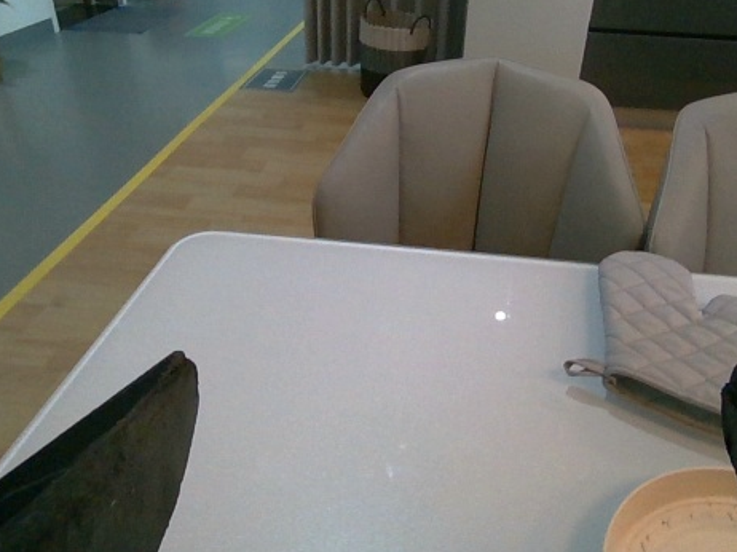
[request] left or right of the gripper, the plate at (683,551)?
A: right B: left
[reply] A
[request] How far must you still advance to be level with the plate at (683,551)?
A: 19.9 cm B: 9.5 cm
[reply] A
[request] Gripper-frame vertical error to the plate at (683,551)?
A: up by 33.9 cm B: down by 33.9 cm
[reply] B
